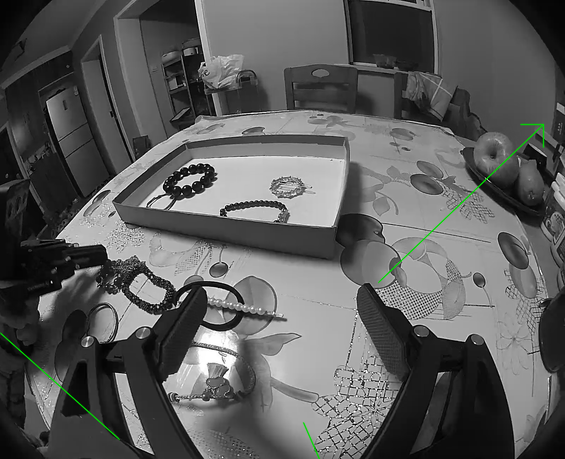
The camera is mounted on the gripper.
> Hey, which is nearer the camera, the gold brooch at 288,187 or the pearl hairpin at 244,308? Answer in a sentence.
From the camera's viewpoint, the closer of the gold brooch at 288,187 and the pearl hairpin at 244,308 is the pearl hairpin.
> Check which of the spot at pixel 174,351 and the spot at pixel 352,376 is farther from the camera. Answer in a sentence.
In this photo, of the spot at pixel 174,351 and the spot at pixel 352,376, the more distant one is the spot at pixel 352,376.
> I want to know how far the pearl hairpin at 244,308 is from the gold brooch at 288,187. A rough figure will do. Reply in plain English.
Straight-line distance, the pearl hairpin at 244,308 to the gold brooch at 288,187: 16 centimetres.
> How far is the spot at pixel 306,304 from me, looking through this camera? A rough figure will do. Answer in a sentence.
Relative to the camera, the spot at pixel 306,304 sits at a depth of 15 centimetres.
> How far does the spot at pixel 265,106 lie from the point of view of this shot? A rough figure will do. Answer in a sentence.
The spot at pixel 265,106 has a depth from the camera of 127 centimetres.
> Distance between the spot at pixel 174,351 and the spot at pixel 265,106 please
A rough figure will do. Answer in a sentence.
The distance of the spot at pixel 174,351 from the spot at pixel 265,106 is about 149 centimetres.
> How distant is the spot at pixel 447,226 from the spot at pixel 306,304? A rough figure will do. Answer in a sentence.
Going straight from the spot at pixel 306,304 to the spot at pixel 447,226 covers 18 centimetres.
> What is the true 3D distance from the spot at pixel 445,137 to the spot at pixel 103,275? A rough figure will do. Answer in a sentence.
The real-world distance between the spot at pixel 445,137 and the spot at pixel 103,275 is approximately 69 centimetres.
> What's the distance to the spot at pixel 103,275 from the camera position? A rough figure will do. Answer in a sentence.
From the viewpoint of this photo, the spot at pixel 103,275 is 18 centimetres away.
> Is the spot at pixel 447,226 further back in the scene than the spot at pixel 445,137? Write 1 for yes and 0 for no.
0
